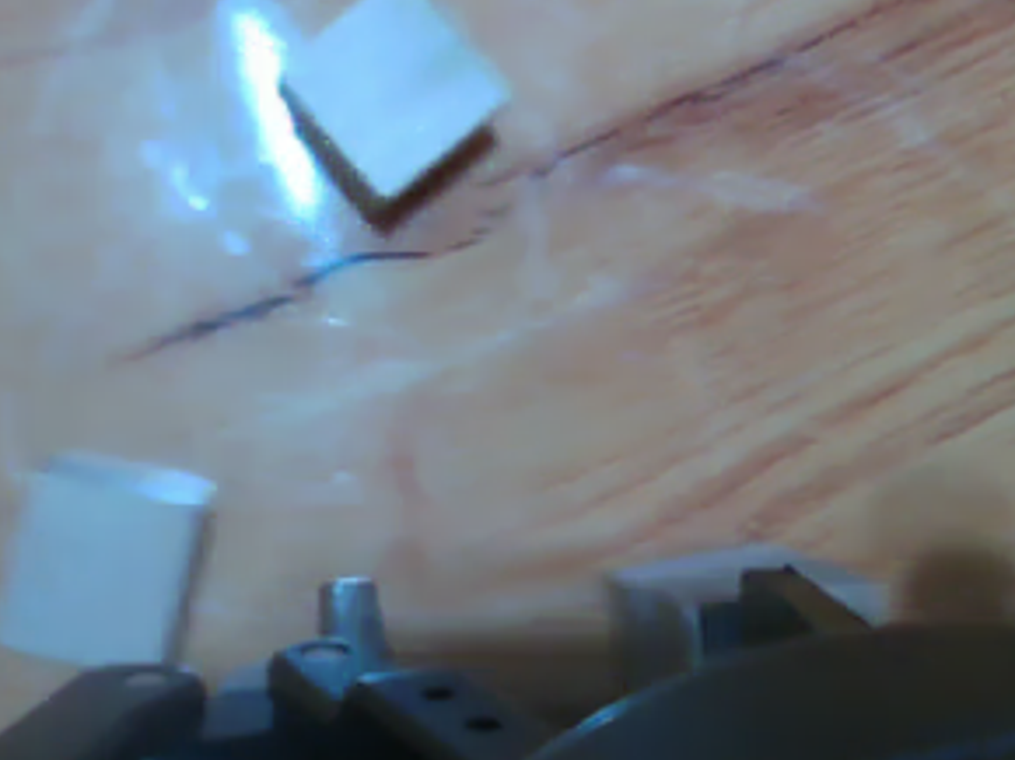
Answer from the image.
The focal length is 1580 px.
Input: Tell me how far into the scene the pale wood block at 393,85 sits, measured from the camera.
Output: 27 centimeters
Input: What width must the gripper clear to close on the pale wood block at 393,85?
Output: 3 centimeters
Input: How far away from the viewer does the small pale block at 89,611 sit?
Output: 27 centimeters
